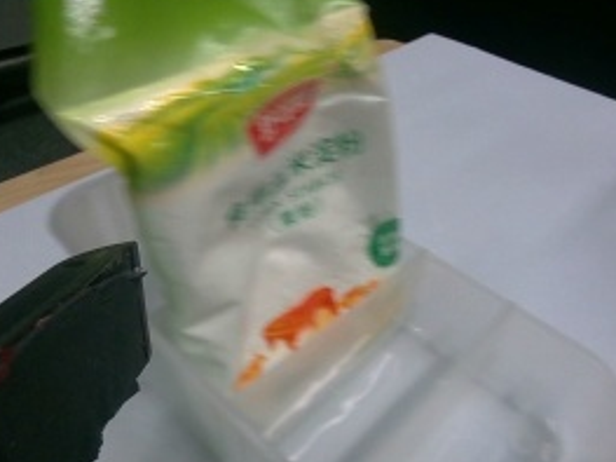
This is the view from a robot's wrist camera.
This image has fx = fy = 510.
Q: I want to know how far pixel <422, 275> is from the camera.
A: ~27.2 cm
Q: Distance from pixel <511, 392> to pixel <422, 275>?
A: ~7.8 cm
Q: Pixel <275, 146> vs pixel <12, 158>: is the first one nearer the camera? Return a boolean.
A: true
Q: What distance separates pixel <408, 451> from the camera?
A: ~23.5 cm
